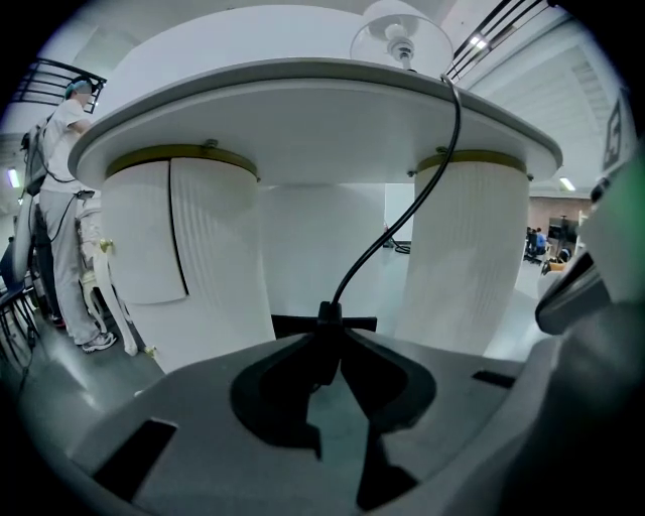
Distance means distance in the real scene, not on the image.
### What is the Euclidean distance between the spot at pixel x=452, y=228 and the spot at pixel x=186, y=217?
45.8 cm

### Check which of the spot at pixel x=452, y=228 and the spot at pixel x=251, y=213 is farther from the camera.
the spot at pixel x=251, y=213

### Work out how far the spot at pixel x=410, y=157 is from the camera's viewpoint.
26.8 cm

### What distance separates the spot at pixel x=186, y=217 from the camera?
18.5 cm

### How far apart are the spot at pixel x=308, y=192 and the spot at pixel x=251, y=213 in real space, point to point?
34.1 cm

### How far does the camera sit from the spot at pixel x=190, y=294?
20.4 cm

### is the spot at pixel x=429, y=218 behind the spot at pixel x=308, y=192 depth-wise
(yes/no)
no

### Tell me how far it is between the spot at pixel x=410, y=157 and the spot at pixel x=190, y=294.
49.9 cm

